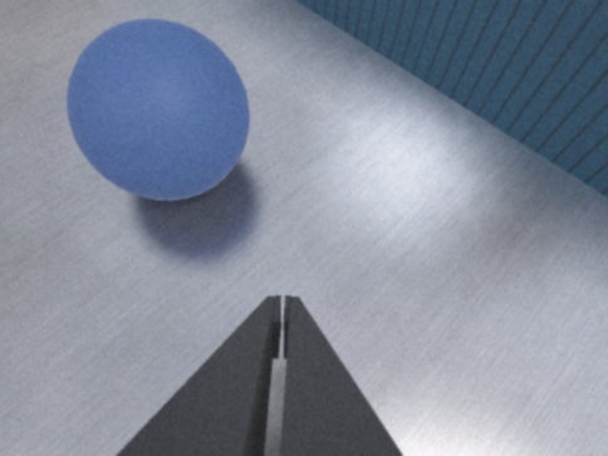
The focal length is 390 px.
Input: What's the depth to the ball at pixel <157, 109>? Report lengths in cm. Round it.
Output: I'd say 13 centimetres.
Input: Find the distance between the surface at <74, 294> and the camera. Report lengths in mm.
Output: It's about 160 millimetres away.
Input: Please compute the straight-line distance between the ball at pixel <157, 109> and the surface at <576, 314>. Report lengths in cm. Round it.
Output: Approximately 18 centimetres.
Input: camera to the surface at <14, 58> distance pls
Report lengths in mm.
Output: Estimated at 224 millimetres.
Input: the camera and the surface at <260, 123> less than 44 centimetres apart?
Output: yes
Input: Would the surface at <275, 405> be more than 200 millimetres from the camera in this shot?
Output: no
